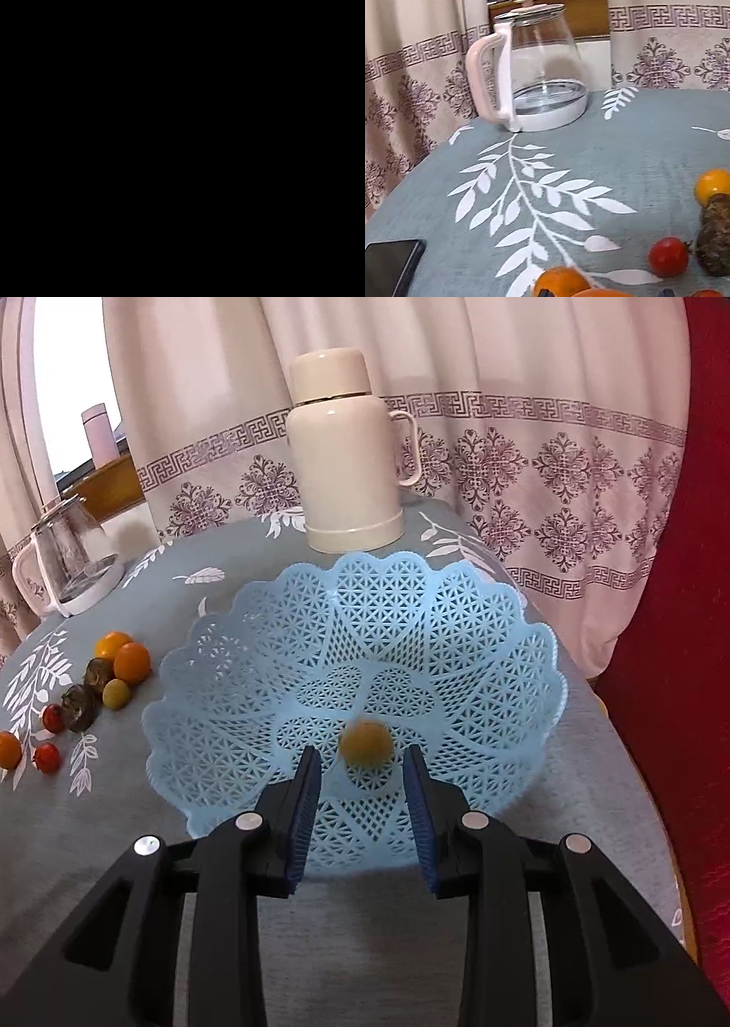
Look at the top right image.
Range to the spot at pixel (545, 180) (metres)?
0.341
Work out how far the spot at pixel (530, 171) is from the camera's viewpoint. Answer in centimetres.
36.5
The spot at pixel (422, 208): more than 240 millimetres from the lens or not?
Yes
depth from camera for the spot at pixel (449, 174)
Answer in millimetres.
389
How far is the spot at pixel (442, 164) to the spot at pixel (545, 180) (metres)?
0.167
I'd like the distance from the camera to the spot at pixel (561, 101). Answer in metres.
0.481
